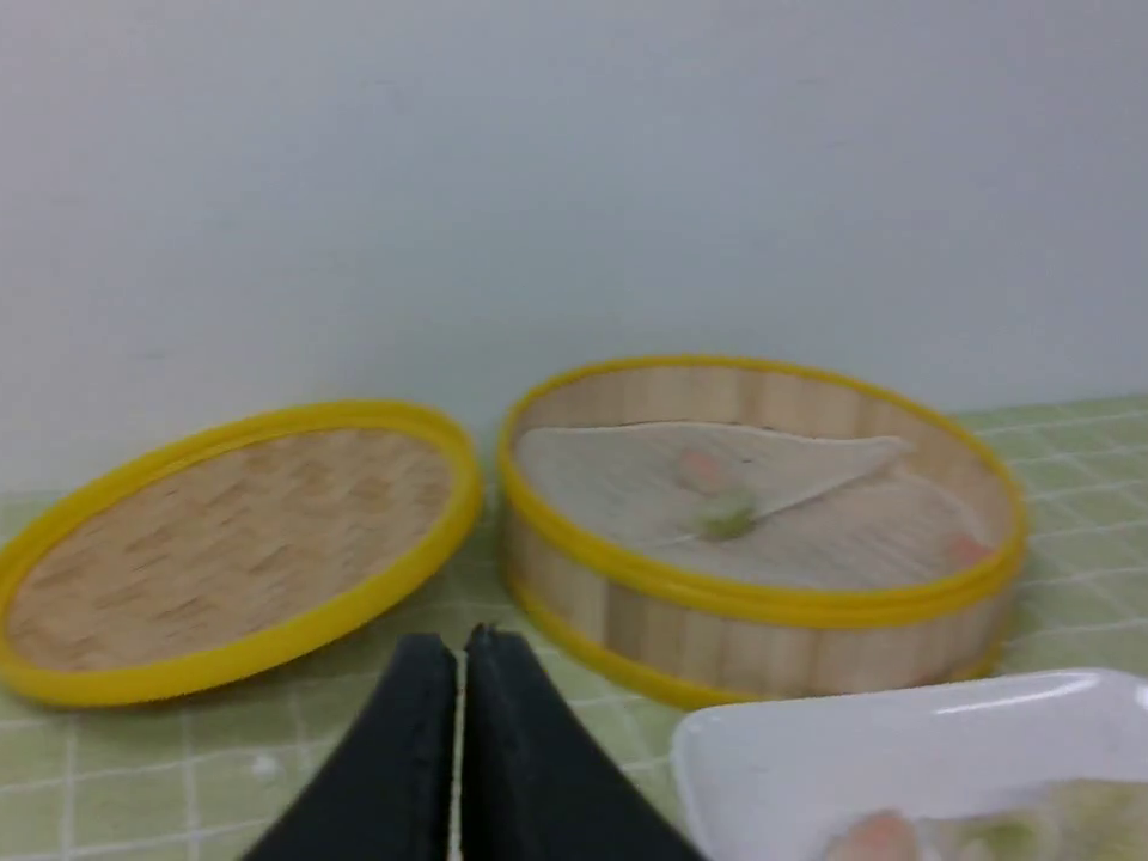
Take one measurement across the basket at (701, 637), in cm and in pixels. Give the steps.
Actual size: about 24.7 cm
Edges: (503, 540), (1025, 514)
Size in the image = sqrt((1025 - 503)^2 + (540 - 514)^2) = 523 px
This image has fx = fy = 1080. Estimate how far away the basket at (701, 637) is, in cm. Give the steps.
Distance from the camera = focal length * actual size / size in the image = 1080 * 24.7 / 523 = 51.0 cm
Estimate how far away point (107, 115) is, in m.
0.558
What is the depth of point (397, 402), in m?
0.607
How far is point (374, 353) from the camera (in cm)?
65.4
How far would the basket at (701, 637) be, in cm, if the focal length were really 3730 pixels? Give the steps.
Distance from the camera = focal length * actual size / size in the image = 3730 * 24.7 / 523 = 176.2 cm
